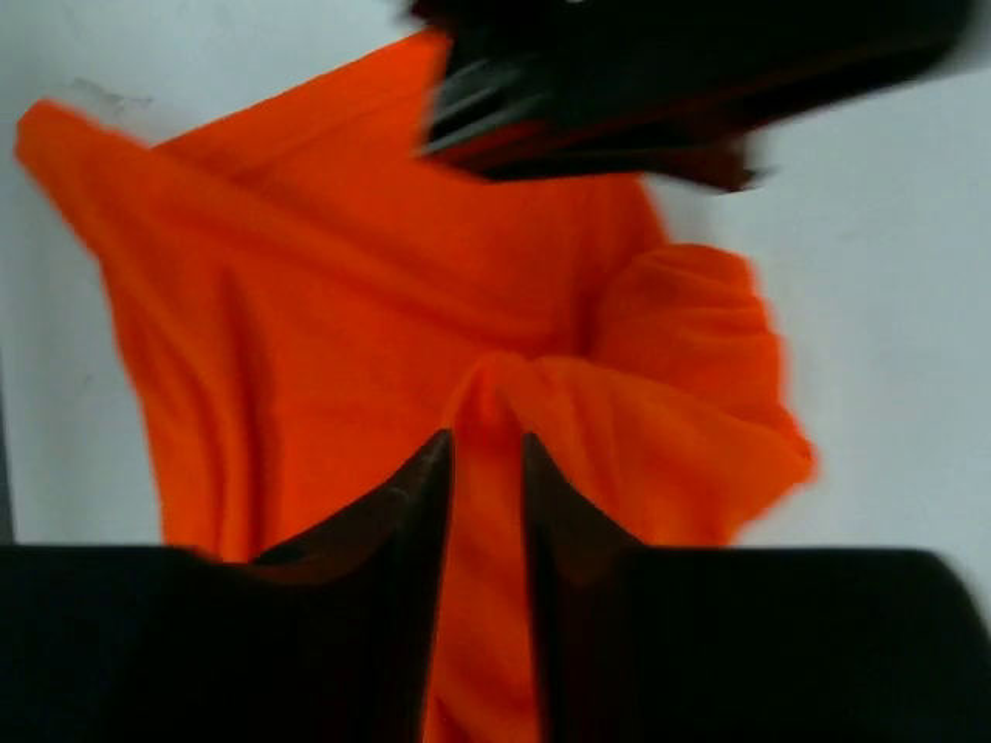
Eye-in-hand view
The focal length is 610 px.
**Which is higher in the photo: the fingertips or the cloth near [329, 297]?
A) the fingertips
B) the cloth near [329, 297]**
B

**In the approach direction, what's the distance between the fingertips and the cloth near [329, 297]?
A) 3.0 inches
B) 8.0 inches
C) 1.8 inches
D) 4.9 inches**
D

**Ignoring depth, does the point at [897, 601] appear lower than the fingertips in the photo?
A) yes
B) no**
A

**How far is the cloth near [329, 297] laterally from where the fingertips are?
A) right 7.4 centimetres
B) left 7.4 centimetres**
B

